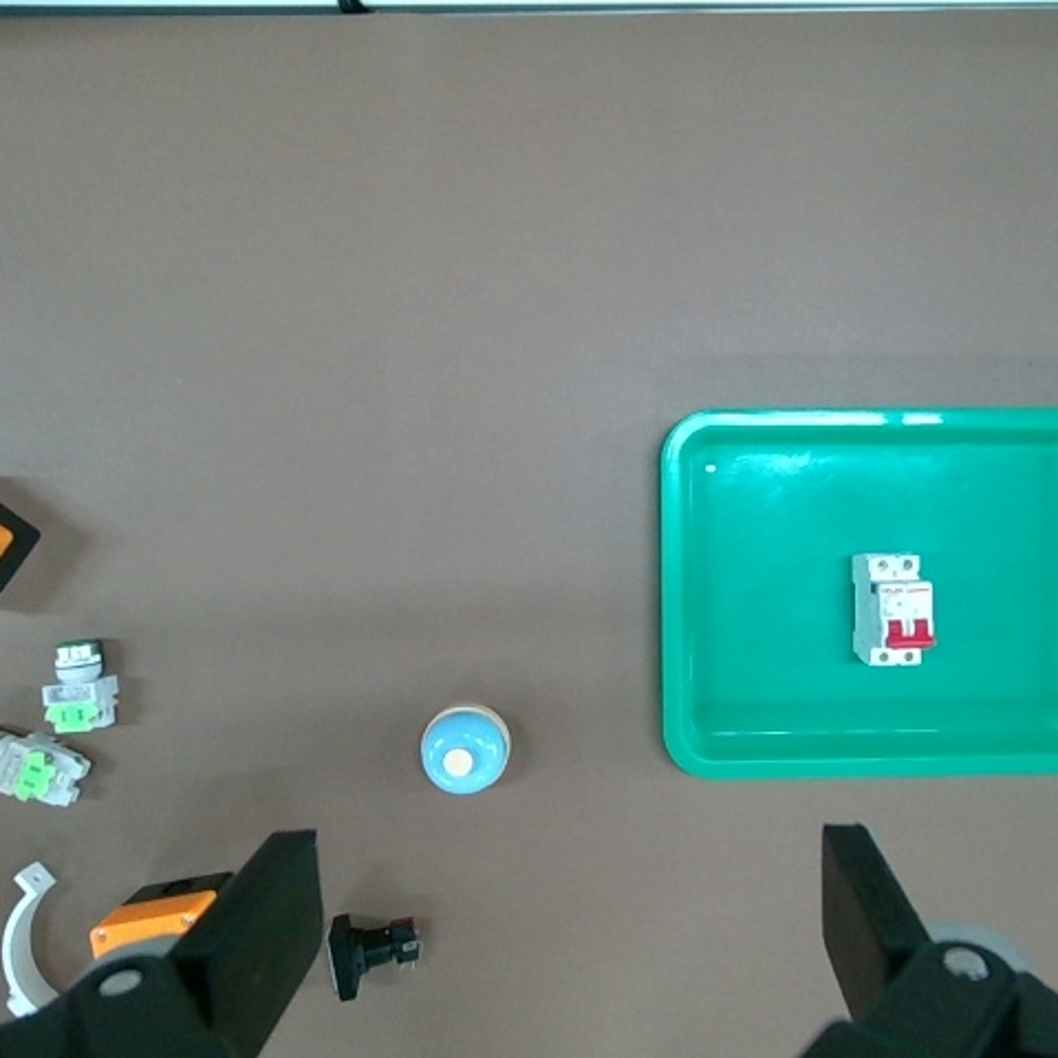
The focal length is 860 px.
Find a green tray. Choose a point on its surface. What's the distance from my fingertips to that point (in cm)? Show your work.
Where the fingertips would meet: at (570, 843), depth ≈ 16.4 cm
Green tray: at (884, 754), depth ≈ 62.0 cm
Ahead = object depth − fingertip depth = 62.0 − 16.4 = 45.6 cm
Right of the fingertips ≈ 19.9 cm
Down from the fingertips ≈ 10.2 cm
Total distance = √(ahead² + right² + down²) = √(45.6² + 19.9² + 10.2²) = 50.8 cm
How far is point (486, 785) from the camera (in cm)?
63.6
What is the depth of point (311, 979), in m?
0.642
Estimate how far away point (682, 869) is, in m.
0.642
